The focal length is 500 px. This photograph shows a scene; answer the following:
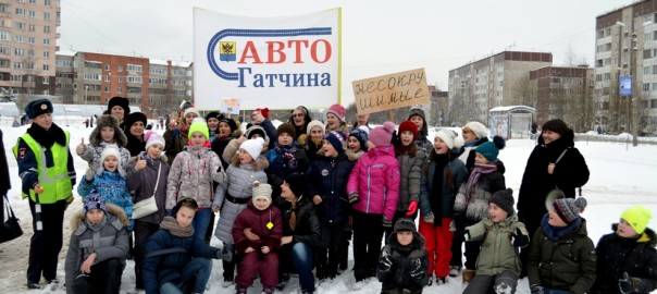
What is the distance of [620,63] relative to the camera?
235 feet

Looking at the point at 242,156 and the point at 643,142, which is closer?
the point at 242,156

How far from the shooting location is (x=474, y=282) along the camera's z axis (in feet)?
16.6

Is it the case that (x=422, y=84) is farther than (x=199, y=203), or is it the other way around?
(x=422, y=84)

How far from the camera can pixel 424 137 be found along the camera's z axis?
22.7 ft

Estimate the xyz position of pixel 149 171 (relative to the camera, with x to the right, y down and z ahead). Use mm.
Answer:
(-1984, 271, 5527)

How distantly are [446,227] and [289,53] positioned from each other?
11.7 ft

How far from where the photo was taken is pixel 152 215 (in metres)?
5.54

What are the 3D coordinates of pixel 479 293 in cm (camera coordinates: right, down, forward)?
(151, 146, 499)

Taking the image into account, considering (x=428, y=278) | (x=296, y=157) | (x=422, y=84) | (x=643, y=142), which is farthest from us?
(x=643, y=142)

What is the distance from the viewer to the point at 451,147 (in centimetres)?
586

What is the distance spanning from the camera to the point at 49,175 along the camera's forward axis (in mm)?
5621

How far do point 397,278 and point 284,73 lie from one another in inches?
155

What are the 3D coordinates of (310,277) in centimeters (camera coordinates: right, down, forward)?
(-20, 142, 544)

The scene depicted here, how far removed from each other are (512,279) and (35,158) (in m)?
5.23

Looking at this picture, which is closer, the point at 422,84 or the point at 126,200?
the point at 126,200

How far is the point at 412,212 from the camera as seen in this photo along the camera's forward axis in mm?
5621

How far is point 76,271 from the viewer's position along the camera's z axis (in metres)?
4.88

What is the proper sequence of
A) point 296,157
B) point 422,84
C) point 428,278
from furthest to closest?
point 422,84 → point 296,157 → point 428,278

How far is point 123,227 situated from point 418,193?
3.20 metres

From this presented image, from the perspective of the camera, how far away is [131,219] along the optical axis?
17.5 feet

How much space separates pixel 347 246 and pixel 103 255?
282 cm

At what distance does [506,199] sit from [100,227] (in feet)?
13.4
